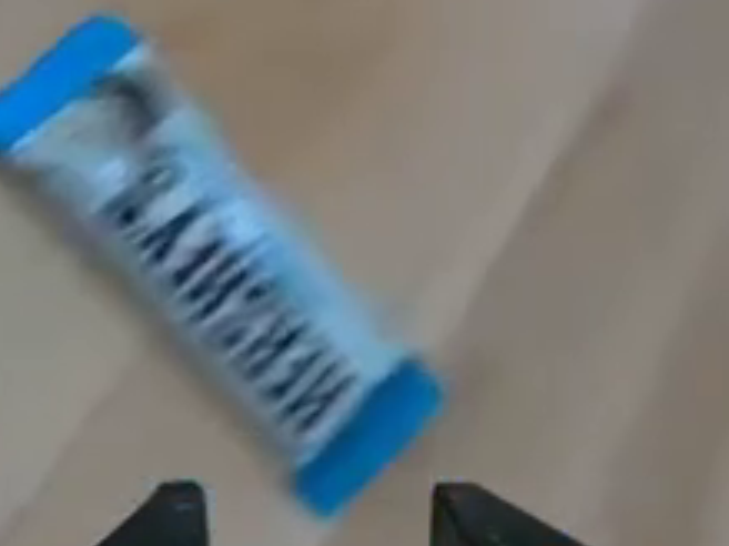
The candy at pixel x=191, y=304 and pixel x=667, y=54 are 14.5 cm apart.
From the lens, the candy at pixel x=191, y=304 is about 17.6 cm away.
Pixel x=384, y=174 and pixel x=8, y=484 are 9.5 cm apart.
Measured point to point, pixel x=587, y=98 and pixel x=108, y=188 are 12.1 cm apart.
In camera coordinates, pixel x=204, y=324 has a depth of 17.6 cm.
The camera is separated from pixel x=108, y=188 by 17.2 cm.
